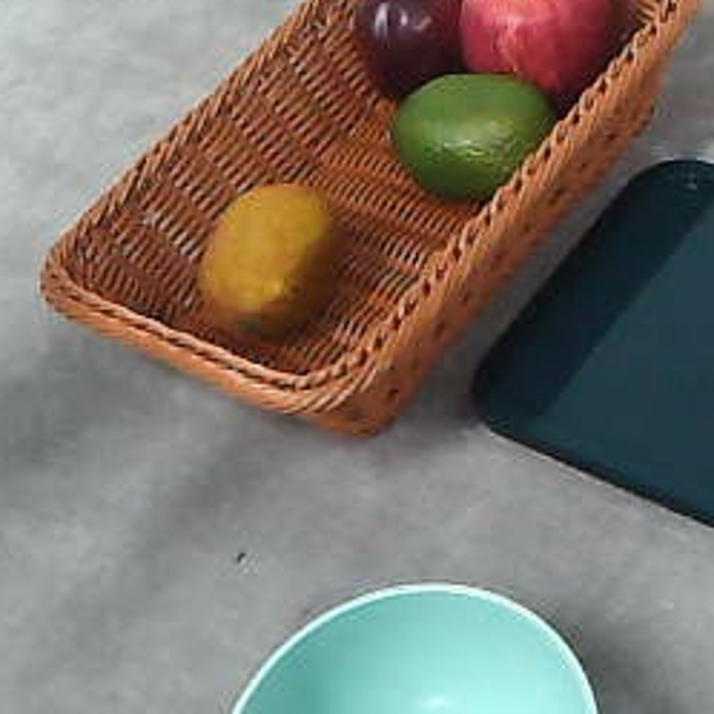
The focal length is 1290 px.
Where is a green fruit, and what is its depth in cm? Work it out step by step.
Pixel: (471, 133)
Opposite edges: (415, 180), (517, 79)
Span in pixels = √((517 − 415)² + (180 − 79)²) = 144 px
Physical span ≈ 6.2 cm
Depth = focal length × physical span ÷ span in pixels = 1290 × 6.2 ÷ 144 = 55.5 cm
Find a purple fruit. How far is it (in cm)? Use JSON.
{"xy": [405, 30], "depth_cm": 60.0}
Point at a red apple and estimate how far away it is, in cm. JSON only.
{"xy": [540, 15], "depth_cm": 56.0}
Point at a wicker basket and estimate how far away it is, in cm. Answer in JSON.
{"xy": [147, 213], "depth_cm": 59.7}
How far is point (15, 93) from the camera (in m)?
0.793
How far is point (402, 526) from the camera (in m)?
0.504
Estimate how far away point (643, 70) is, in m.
0.541
